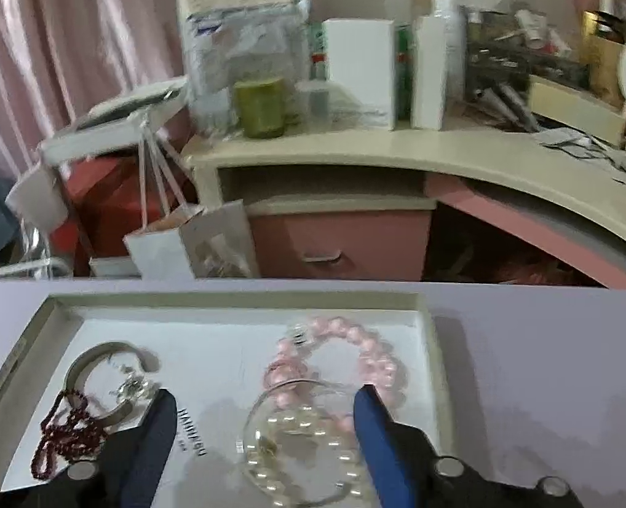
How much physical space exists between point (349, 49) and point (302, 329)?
1.566ft

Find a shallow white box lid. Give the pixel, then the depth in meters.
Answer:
[34,342], 0.233 meters

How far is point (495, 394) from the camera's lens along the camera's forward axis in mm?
204

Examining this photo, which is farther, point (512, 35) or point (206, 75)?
point (512, 35)

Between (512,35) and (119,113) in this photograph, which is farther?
(512,35)

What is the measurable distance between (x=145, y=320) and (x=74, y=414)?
3.66 inches

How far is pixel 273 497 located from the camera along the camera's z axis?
0.162 metres

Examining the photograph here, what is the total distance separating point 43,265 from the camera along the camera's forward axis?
67.4cm

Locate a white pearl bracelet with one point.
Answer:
[323, 484]

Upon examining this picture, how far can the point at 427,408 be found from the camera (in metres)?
0.197

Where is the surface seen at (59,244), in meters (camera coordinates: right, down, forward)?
(-0.497, -0.033, 0.633)

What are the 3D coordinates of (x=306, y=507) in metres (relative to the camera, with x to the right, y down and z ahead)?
(0.000, 0.124, 0.157)

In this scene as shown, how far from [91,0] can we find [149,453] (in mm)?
1017

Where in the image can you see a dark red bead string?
(71, 435)

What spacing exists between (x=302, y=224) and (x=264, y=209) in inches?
2.74

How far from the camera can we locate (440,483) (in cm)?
6.8

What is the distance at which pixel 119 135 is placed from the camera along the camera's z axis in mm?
489

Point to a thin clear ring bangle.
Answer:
(267, 409)

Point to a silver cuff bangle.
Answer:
[94,357]

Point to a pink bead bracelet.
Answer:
(366, 351)

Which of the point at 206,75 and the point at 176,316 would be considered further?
the point at 206,75

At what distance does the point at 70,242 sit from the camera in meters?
0.624

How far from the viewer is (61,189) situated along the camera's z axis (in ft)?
1.749
